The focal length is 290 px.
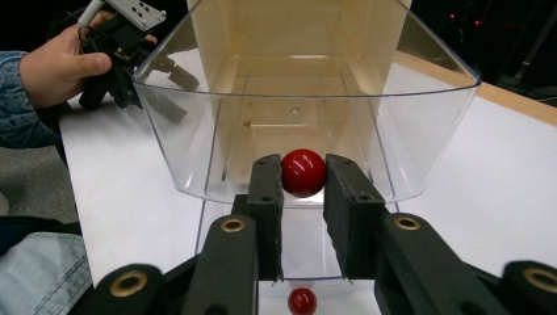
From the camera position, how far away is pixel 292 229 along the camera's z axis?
0.803 feet

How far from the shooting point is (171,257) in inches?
8.82

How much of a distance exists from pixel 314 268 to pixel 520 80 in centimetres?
231.7

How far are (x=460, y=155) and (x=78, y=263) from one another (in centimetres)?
44.2

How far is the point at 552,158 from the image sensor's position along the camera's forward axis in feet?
1.009

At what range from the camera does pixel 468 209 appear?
0.257 meters

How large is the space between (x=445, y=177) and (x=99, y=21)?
1.355 feet

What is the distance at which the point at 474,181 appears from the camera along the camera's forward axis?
0.282m

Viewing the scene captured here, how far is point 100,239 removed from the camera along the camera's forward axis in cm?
23.7

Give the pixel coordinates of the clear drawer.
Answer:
[197, 141]

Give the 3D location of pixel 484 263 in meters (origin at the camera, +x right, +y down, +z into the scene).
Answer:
(0.158, 0.081, 0.217)

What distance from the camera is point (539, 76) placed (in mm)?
1777

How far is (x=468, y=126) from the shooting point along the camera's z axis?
1.153 feet

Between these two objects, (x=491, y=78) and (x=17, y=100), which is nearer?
(x=17, y=100)

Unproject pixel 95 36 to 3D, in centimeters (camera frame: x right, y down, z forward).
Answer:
(-20.5, -13.6, 31.7)

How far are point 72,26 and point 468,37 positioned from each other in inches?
84.23

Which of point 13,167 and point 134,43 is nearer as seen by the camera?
point 134,43

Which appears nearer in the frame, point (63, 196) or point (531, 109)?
point (531, 109)
